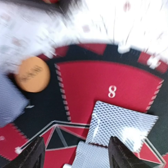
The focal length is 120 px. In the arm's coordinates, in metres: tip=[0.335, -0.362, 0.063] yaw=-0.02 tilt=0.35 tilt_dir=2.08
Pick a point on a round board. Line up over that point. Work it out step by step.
Round board: pixel (84, 78)
Going straight down, the gripper lands at: (84, 115)
Error right in the image ~ -0.001 m
Error up in the image ~ 0.048 m
Image right, in the arm's axes = (cos(yaw), sin(yaw)) = (cos(-0.02), sin(-0.02)) = (1.000, -0.020)
Image up, in the arm's axes = (-sin(yaw), cos(yaw)) = (0.020, 1.000)
Move = error right * image right + error up * image up = -0.001 * (1.000, -0.020) + 0.048 * (0.020, 1.000) = (0.000, 0.048) m
New position = tip + move = (0.335, -0.362) + (0.000, 0.048) = (0.335, -0.314) m
Length of the move = sqrt(0.000**2 + 0.048**2) = 0.048 m
Lined up to begin with (within 0.02 m)? 0.048 >= 0.02, so no
